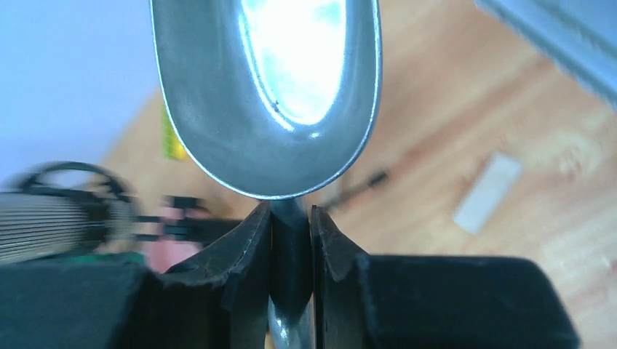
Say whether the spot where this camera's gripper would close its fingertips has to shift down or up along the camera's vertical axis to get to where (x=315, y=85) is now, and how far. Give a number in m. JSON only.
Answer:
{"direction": "up", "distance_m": 0.053}

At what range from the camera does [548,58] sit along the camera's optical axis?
287 mm

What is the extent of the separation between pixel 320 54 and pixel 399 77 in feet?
0.891

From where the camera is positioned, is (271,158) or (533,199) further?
(533,199)

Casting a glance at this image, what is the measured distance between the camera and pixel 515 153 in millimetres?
288

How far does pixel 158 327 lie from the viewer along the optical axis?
4.4 cm

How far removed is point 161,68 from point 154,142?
1.827 feet

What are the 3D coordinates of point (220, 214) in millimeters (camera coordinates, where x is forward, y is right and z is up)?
(487, -133, -65)

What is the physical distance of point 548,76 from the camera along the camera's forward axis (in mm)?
284

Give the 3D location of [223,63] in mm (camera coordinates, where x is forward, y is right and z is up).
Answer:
(130, -34, 46)

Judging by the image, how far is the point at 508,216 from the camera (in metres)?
0.285

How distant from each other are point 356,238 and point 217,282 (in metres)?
0.314

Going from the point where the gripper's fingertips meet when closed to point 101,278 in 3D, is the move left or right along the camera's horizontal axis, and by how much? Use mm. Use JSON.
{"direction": "left", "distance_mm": 16}

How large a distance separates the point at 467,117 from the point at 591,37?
116mm

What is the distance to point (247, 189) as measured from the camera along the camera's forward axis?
11.5 centimetres

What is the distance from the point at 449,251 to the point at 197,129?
0.278 m

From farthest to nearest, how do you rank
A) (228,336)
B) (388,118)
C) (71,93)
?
(71,93) → (388,118) → (228,336)

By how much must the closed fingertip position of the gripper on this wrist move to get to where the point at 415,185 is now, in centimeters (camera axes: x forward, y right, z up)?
(18.5, 12.4, 0.4)

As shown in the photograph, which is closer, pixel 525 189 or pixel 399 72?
pixel 525 189

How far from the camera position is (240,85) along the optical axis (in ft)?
0.438

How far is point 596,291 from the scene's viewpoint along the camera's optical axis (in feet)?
0.808

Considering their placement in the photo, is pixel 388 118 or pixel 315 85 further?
pixel 388 118

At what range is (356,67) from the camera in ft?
0.362

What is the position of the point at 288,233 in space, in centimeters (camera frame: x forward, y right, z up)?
(11.8, -0.6, -2.3)

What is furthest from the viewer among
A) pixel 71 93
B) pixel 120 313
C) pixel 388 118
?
pixel 71 93

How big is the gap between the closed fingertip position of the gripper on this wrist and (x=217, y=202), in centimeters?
37.2

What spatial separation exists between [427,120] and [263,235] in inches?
11.20
